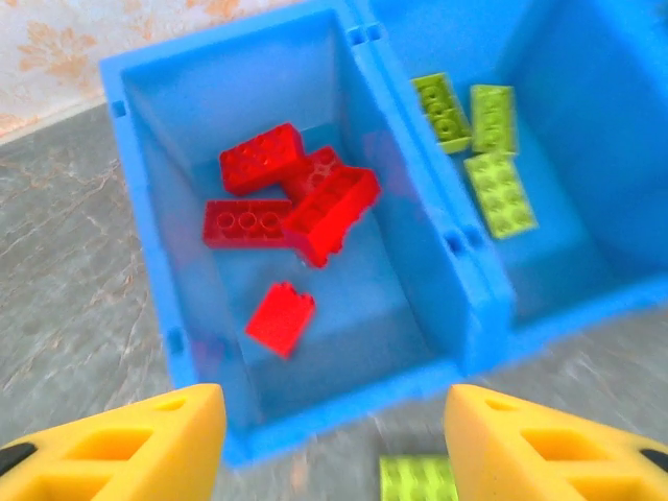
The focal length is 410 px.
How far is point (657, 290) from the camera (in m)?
0.249
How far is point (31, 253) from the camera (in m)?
0.319
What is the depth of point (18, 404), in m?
0.286
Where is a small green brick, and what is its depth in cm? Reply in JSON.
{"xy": [493, 101], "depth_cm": 33.5}
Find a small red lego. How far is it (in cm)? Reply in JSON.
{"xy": [235, 223], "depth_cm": 29.8}
